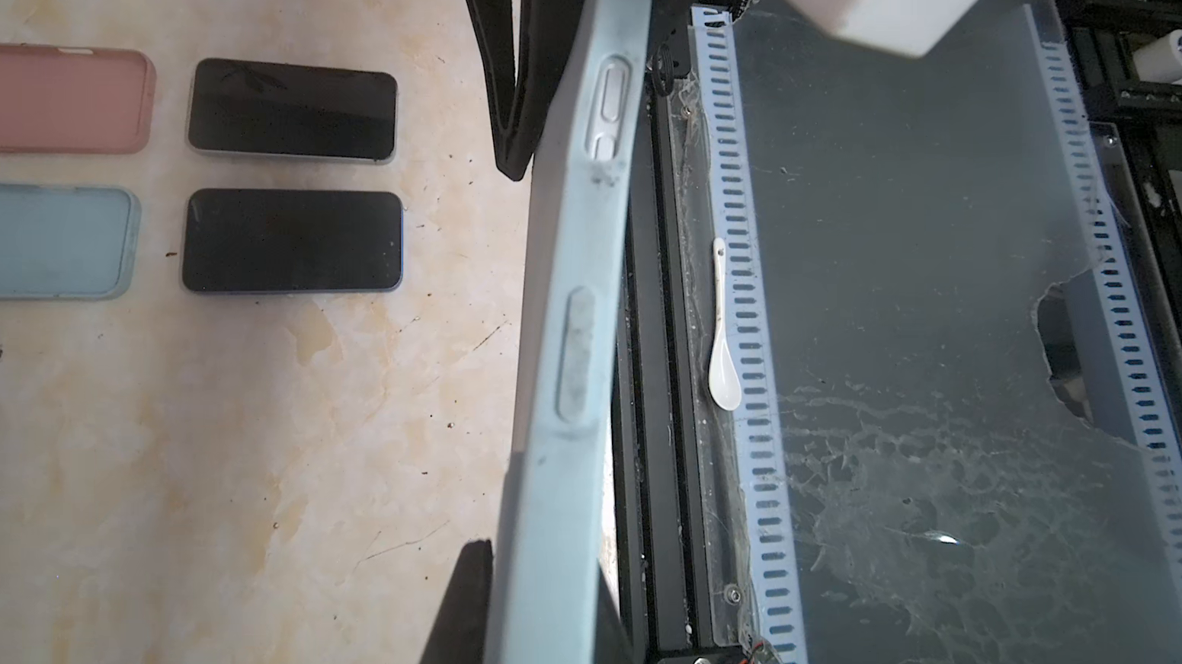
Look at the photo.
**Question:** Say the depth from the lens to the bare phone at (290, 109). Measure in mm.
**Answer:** 387 millimetres

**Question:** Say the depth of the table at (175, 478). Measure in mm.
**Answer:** 329 millimetres

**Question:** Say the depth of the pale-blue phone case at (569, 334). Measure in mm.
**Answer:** 70 millimetres

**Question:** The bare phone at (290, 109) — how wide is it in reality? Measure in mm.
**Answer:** 68 millimetres

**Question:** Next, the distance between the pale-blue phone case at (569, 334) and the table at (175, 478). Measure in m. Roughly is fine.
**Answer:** 0.36 metres

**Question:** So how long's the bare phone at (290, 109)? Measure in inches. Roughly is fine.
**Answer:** 6 inches

